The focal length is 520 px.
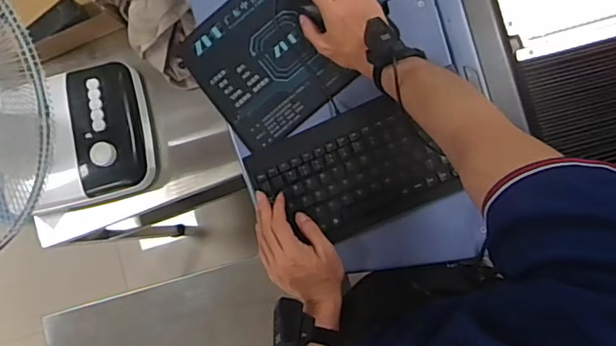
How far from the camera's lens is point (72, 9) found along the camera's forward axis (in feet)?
3.455

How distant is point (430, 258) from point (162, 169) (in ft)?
1.986

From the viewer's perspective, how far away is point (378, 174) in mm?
651

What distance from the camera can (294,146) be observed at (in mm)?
668

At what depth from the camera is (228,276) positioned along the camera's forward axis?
3.245 ft

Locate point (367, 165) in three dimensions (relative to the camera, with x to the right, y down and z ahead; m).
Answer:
(0.075, -0.010, 0.653)

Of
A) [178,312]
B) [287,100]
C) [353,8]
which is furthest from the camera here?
[178,312]

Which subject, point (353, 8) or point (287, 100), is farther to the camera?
point (287, 100)

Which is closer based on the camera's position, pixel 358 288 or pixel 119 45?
pixel 358 288

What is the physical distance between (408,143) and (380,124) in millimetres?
42

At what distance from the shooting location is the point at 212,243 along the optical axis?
167.6cm

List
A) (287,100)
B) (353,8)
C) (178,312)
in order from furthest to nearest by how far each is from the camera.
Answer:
(178,312), (287,100), (353,8)

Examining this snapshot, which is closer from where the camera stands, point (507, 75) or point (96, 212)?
point (507, 75)

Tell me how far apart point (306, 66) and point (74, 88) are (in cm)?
53.4

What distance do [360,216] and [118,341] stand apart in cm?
59.8

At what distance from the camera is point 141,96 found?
40.66 inches

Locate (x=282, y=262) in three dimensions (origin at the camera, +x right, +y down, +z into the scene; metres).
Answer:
(-0.032, 0.110, 0.633)

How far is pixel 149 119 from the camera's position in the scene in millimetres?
1033

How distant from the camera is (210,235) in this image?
1677mm

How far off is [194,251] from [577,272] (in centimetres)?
151.1

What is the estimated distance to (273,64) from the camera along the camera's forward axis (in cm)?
71.3

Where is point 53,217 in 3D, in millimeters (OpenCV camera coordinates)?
(-518, 91, 1049)

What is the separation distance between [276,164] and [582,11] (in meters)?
0.539
